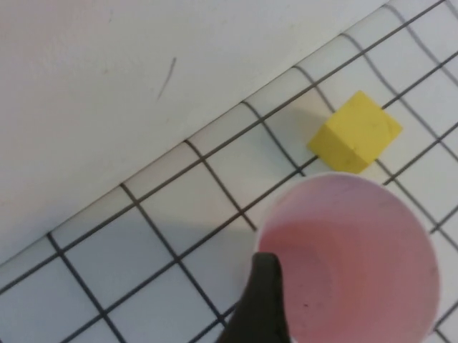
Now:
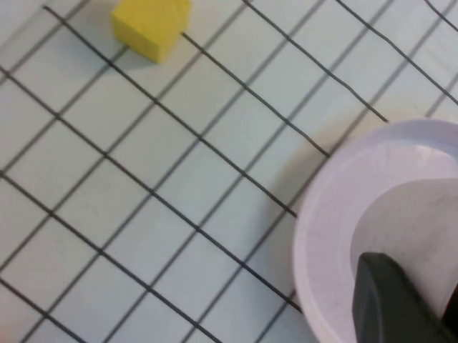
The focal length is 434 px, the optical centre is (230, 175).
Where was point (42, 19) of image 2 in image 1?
[241, 114]
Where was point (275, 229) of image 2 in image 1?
out of view
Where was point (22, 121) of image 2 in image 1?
[202, 209]
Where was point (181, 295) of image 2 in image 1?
out of view
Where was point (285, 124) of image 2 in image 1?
out of view
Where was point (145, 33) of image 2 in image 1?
[356, 148]
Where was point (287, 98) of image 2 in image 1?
out of view
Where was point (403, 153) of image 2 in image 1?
out of view
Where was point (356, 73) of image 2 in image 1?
out of view
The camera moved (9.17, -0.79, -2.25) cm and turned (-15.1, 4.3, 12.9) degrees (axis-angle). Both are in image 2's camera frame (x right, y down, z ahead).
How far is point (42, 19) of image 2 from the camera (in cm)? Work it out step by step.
Match in image 1: (241, 114)
Lens distortion: small
With the camera's turn undone = (241, 114) rotated by (15.1, -4.3, -12.9) degrees = (179, -7)
Shift in x = 179 − 42 = 137 px
Pixels from centre = 179 − 230 = -51 px
Depth = (focal length × move right − pixels from centre × move ahead) ÷ shift = (434 × 9.17 − (-51) × (-2.25)) ÷ 137 = (3979.78 − 114.75) ÷ 137 = 3865.03 ÷ 137 = 28.2 cm
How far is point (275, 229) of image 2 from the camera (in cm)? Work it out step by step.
Match in image 1: out of view, so can't triangulate
Depth ≈ 29.7 cm
